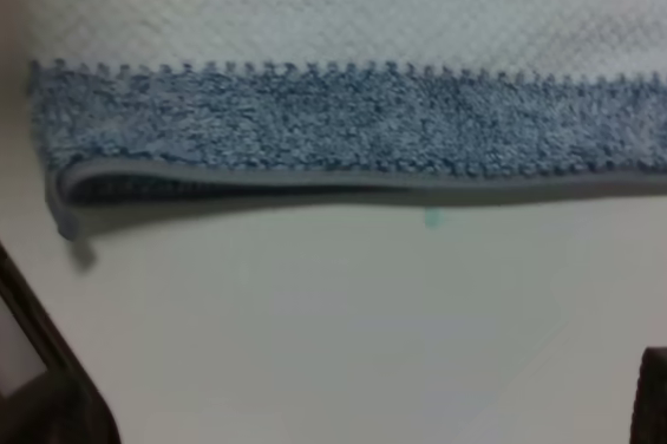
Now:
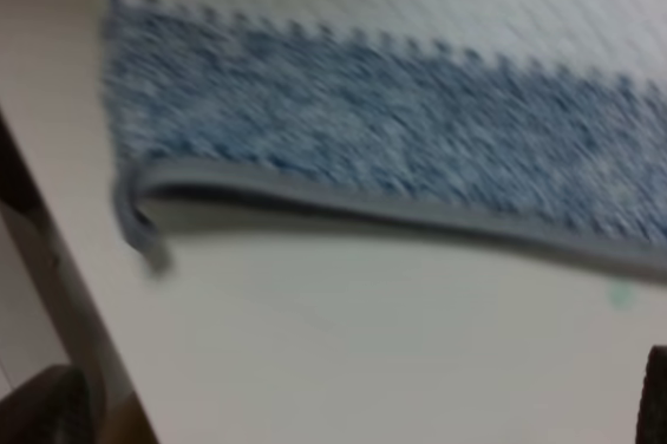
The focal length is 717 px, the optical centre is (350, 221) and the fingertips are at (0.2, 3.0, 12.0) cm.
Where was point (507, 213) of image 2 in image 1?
[336, 169]
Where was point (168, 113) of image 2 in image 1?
[82, 131]
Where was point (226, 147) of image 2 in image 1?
[127, 149]
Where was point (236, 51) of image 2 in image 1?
[125, 89]
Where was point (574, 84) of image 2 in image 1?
[360, 73]
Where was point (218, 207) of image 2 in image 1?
[127, 207]
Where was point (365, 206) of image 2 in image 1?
[232, 178]
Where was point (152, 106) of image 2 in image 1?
[70, 128]
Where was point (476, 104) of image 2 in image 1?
[300, 99]
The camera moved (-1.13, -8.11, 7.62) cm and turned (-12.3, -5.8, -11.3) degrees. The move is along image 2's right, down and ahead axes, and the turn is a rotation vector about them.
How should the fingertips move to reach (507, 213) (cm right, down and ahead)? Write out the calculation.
Same point in image 1: (336, 169)
Lens distortion: small
Without the rotation = (336, 169) rotated by (12.3, 5.8, 11.3) degrees = (436, 15)
Shift in y = 15 - 213 = -198 px
Pixels from centre = 15 - 221 = -206 px
Depth = (focal length × move down - pixels from centre × move ahead) / shift = (717 × (-8.11) - (-206) × 7.62) / (-198) = (-5814.87 - (-1569.72)) / (-198) = -4245.15 / (-198) = 21.4 cm
Right of the camera = (x - centre x) × depth / focal length = (507 - 350) × 21.4 / 717 = 4.7 cm
Down from the camera = (y - centre y) × depth / focal length = (213 - 221) × 21.4 / 717 = -0.2 cm
From the fingertips = (right, down, depth) - fingertips = (4.7, -0.2, 21.4) - (0.2, 3.0, 12.0) = (4.5, -3.2, 9.4) cm
Is that point where the fingertips would close? no
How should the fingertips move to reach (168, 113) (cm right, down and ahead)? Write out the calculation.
Same point in image 1: (82, 131)
Lens distortion: small
Without the rotation = (82, 131) rotated by (12.3, 5.8, 11.3) degrees = (187, -72)
Shift in y = -72 - 113 = -185 px
Pixels from centre = -72 - 221 = -293 px
Depth = (focal length × move down - pixels from centre × move ahead) / shift = (717 × (-8.11) - (-293) × 7.62) / (-185) = (-5814.87 - (-2232.66)) / (-185) = -3582.21 / (-185) = 19.4 cm
Right of the camera = (x - centre x) × depth / focal length = (168 - 350) × 19.4 / 717 = -4.9 cm
Down from the camera = (y - centre y) × depth / focal length = (113 - 221) × 19.4 / 717 = -2.9 cm
From the fingertips = (right, down, depth) - fingertips = (-4.9, -2.9, 19.4) - (0.2, 3.0, 12.0) = (-5.1, -5.9, 7.4) cm
Is that point where the fingertips would close? no
